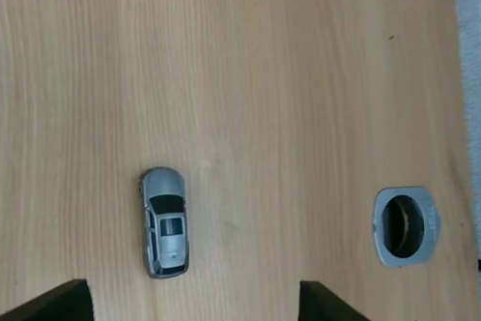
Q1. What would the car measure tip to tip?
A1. 0.067 meters

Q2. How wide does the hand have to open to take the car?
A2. 0.025 meters

